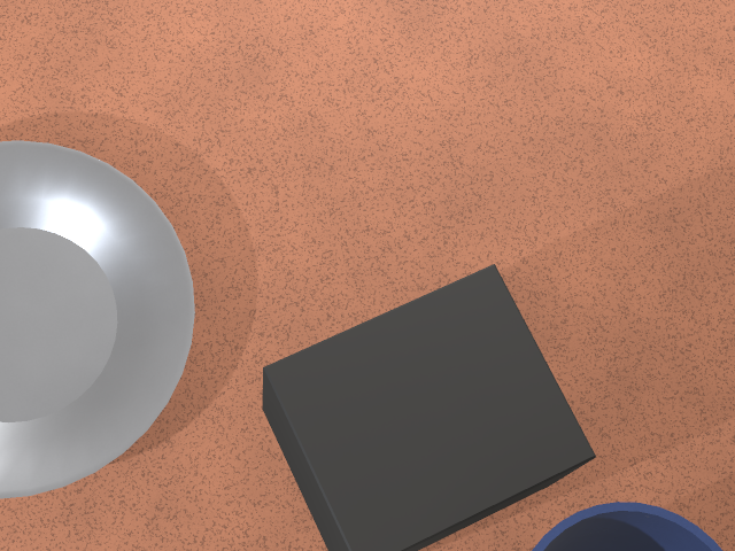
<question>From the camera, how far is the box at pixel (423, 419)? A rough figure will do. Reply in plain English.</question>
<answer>That's 18 in.</answer>
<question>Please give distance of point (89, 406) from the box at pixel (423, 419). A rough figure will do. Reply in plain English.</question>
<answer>Just about 6 in.</answer>
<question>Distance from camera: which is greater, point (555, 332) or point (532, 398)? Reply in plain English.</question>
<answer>Point (555, 332) is the more distant one.</answer>
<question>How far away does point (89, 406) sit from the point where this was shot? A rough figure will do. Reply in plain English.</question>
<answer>That's 21 in.</answer>
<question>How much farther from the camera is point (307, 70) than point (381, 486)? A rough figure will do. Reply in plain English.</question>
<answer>By about 5 in.</answer>
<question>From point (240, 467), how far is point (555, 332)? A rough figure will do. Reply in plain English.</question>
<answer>roughly 6 in</answer>
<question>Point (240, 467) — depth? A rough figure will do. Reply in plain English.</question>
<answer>Roughly 21 in.</answer>
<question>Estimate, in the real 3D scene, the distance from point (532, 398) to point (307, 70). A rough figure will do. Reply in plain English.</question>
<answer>Looks like 8 in.</answer>
